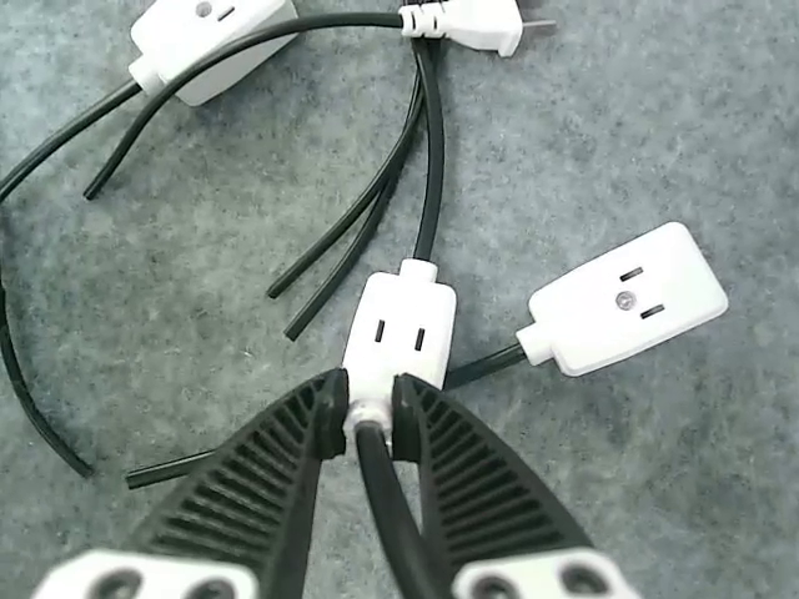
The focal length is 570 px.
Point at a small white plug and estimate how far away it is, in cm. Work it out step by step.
Location: (401, 333)
Edge pixels: (349, 338), (448, 358)
Size in pixels = √((448 − 349)² + (358 − 338)²) = 101 px
Real size ≈ 2.8 cm
Depth = focal length × real size / size in pixels = 570 × 2.8 / 101 = 15.8 cm
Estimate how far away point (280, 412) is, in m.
0.11
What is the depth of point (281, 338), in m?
0.19
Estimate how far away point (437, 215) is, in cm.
18.8
